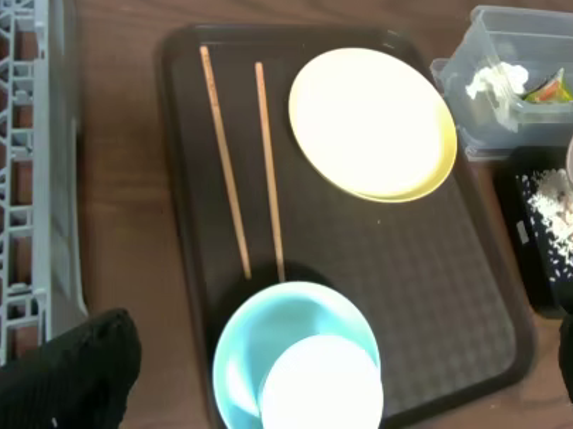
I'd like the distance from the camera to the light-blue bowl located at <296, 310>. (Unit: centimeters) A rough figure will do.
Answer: 34 centimeters.
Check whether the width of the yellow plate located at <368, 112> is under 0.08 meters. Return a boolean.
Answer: false
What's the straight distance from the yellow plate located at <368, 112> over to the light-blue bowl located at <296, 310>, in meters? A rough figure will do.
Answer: ~0.24 meters
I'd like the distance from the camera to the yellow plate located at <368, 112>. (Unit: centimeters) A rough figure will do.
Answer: Estimated at 50 centimeters.
